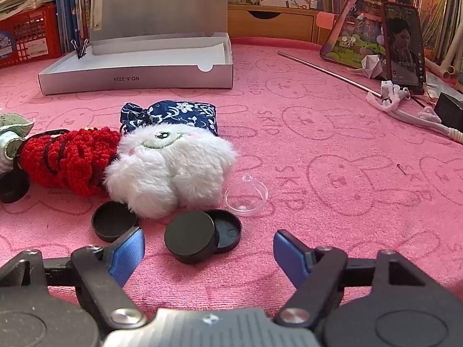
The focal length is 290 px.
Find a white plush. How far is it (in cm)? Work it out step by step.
Pixel: (168, 165)
Edge pixels: (117, 152), (222, 191)
Apparent size = sqrt((222 - 117)^2 + (191 - 152)^2) = 112 px
Real size ≈ 8.2 cm
Depth = focal length * real size / apparent size = 290 * 8.2 / 112 = 21.2 cm
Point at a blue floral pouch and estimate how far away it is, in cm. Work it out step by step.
Pixel: (175, 111)
Edge pixels: (120, 116), (216, 118)
Apparent size = sqrt((216 - 120)^2 + (118 - 116)^2) = 96 px
Real size ≈ 9.1 cm
Depth = focal length * real size / apparent size = 290 * 9.1 / 96 = 27.5 cm
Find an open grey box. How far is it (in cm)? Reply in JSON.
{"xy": [137, 76], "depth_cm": 37.9}
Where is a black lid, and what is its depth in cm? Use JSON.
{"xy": [114, 221], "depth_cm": 19.0}
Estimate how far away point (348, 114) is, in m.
0.336
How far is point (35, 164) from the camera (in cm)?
19.7
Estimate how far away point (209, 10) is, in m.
0.558
